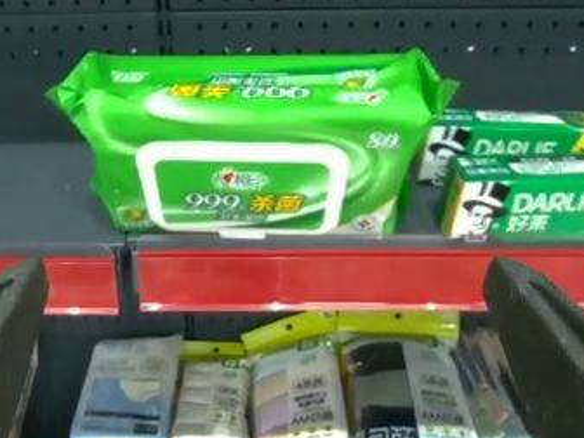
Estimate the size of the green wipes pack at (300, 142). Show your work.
True size ≈ 17.4 cm
Edge pixels: (91, 144), (420, 142)
Size in the image = √((420 - 91)² + (144 - 142)²) = 329 px
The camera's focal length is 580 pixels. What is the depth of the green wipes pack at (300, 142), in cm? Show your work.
Distance = focal length · true size / size in the image = 580 · 17.4 / 329 = 30.7 cm
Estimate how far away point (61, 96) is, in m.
0.32
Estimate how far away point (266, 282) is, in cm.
37.0
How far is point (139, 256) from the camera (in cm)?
37.0
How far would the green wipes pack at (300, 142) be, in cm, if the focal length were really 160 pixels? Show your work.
Distance = focal length · true size / size in the image = 160 · 17.4 / 329 = 8.5 cm
